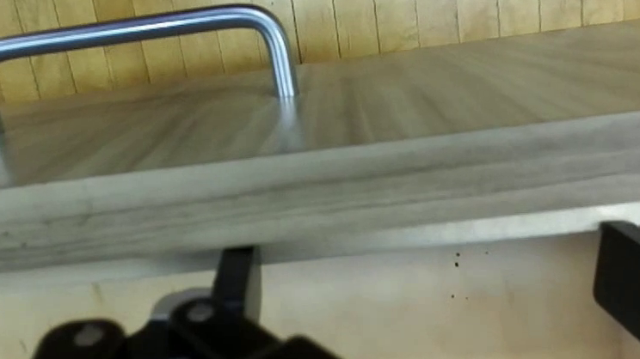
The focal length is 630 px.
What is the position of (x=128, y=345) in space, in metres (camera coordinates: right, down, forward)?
(-0.033, 0.029, 0.108)

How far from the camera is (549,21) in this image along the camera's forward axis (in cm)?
90.1

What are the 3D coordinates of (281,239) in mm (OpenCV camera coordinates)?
(-9, 14, 149)

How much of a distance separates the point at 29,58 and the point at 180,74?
0.229 metres

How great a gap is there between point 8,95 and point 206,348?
98.4cm

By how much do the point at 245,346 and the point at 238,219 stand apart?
51 millimetres

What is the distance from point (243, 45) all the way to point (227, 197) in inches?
31.72

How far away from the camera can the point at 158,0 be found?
909 mm

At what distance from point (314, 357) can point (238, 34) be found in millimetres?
868

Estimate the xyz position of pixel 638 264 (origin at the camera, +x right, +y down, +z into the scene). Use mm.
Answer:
(71, 19, 140)

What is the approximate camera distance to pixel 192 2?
90.8 centimetres

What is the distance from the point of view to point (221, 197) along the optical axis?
149 millimetres

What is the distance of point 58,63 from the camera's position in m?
0.940

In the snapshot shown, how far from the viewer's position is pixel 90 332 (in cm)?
10.7

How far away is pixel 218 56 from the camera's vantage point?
92.9 cm

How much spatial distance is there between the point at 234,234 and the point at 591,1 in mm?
886

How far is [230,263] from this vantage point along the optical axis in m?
0.139

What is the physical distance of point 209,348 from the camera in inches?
4.01
